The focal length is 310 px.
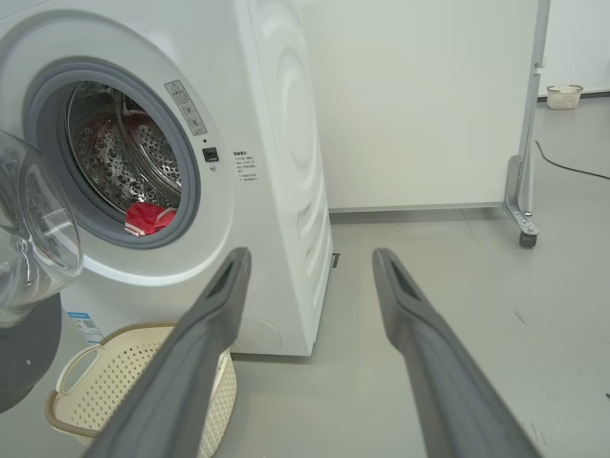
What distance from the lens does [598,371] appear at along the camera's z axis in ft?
1.818

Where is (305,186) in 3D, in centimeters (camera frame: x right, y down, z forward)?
(0.1, -9.0, 67.9)

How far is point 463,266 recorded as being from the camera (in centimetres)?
89.6

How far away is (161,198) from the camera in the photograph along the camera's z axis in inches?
28.34

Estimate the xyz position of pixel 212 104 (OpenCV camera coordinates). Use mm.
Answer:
(-125, -167, 433)

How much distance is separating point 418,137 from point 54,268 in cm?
93.9

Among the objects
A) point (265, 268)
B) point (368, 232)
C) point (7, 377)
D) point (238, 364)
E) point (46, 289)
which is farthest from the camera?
point (368, 232)

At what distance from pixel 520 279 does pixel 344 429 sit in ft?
1.991

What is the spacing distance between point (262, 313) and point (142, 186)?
398 mm

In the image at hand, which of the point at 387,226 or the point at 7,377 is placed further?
the point at 387,226

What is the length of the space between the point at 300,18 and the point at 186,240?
519 mm

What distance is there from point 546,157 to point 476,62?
964 mm

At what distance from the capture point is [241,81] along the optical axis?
41.4 centimetres

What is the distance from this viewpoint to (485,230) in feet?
3.432

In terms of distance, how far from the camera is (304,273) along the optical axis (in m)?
0.607

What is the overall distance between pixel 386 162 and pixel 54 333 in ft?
3.059

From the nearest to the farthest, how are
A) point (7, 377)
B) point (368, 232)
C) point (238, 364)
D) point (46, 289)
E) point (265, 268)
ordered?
point (7, 377), point (46, 289), point (265, 268), point (238, 364), point (368, 232)

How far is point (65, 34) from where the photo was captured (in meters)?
0.438

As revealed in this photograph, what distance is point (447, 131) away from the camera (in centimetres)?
95.4

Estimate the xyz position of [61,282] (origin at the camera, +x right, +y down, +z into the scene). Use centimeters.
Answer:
(-32.3, 7.0, 40.3)

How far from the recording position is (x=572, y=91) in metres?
2.179

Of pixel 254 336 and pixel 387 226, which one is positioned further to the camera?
pixel 387 226

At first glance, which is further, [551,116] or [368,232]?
[551,116]
